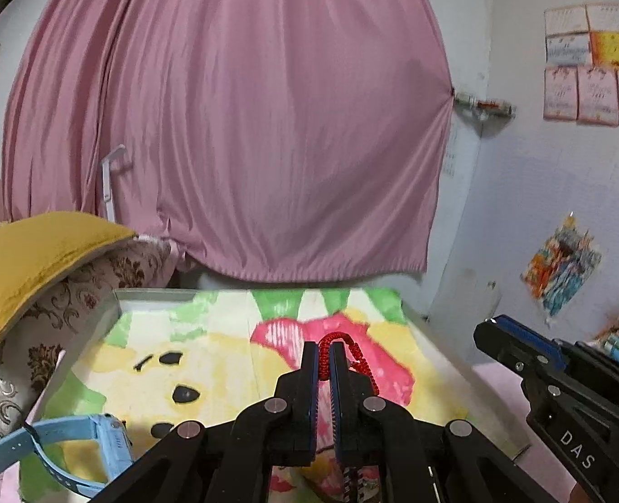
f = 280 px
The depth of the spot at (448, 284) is 55 inches.
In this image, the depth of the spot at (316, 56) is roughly 37 inches.
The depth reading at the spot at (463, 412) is 8 inches.
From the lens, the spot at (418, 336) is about 11 inches away.
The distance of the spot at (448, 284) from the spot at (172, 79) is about 67 inches.
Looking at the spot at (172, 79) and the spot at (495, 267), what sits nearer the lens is the spot at (172, 79).
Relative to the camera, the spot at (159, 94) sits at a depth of 37 inches.
